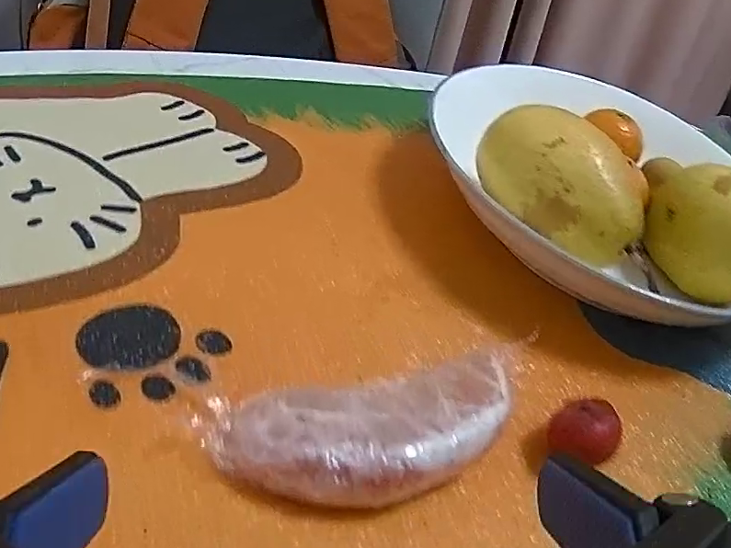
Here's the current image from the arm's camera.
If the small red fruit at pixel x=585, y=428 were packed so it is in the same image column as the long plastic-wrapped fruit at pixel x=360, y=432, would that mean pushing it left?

yes

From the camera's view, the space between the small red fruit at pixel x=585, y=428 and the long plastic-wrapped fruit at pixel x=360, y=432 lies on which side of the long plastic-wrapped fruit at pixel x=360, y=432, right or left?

right

